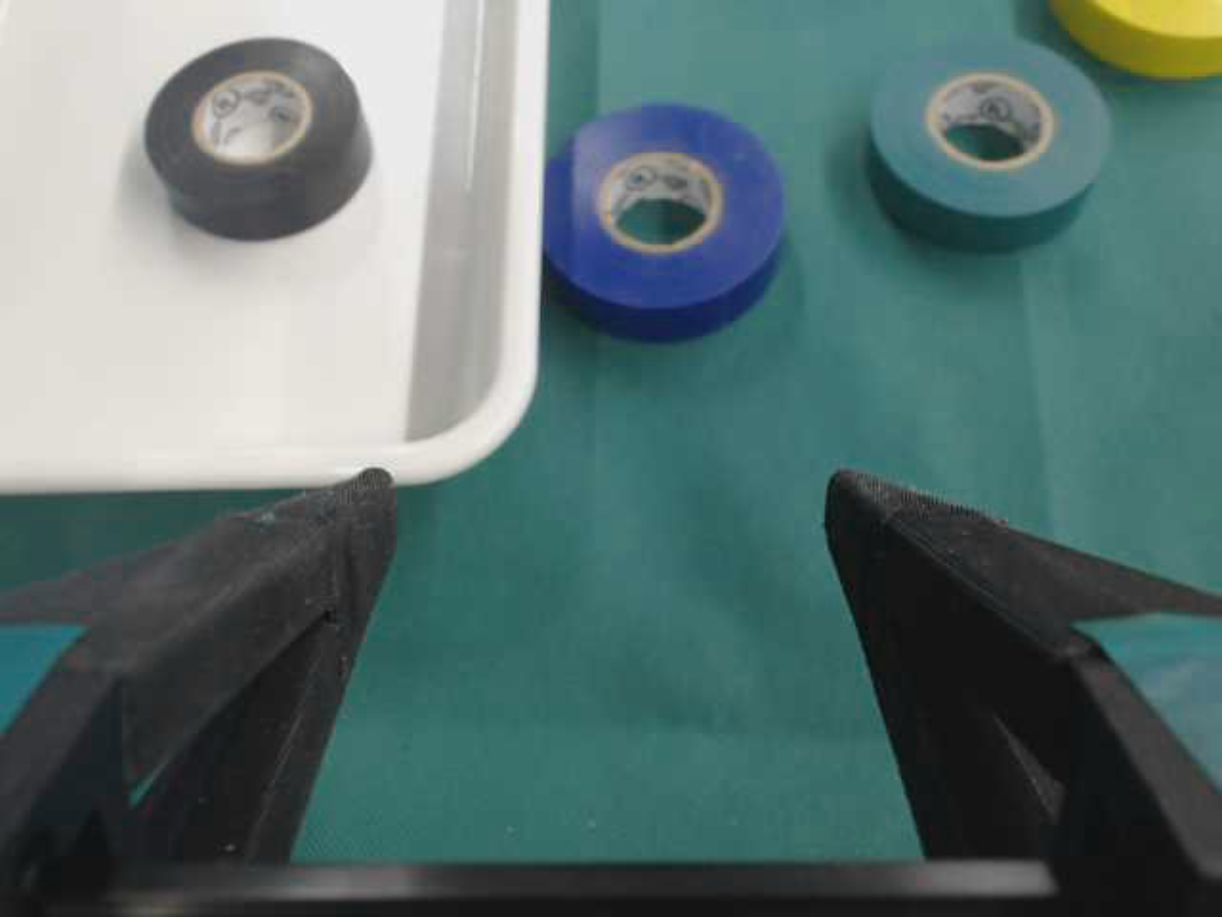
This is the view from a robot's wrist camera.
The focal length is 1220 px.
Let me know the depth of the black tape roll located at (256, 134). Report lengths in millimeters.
393mm

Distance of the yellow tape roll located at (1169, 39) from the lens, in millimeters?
375mm

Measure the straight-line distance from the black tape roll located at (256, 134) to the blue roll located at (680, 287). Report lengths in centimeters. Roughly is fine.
15cm

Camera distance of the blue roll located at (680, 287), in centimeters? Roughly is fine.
34cm

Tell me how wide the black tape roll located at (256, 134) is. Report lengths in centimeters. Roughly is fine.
6cm

